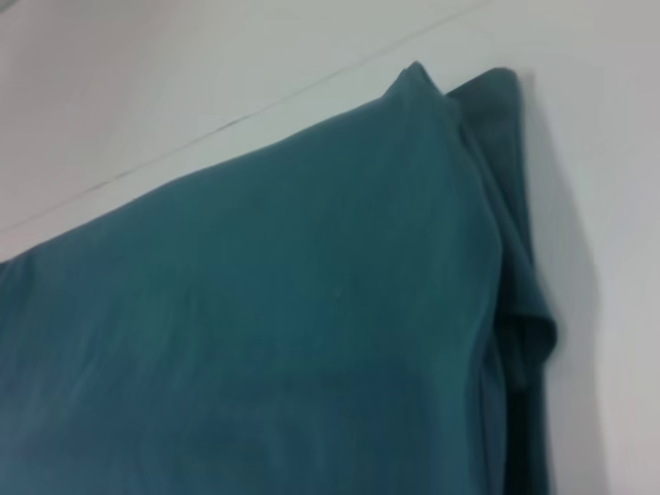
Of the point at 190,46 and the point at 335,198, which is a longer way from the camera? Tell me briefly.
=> My answer is the point at 190,46.
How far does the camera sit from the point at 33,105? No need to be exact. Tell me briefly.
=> Its depth is about 71cm.
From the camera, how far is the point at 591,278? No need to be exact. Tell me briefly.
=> 24cm or so.
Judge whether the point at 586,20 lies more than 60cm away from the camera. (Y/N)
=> N
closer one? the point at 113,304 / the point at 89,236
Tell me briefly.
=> The point at 113,304 sits closer.
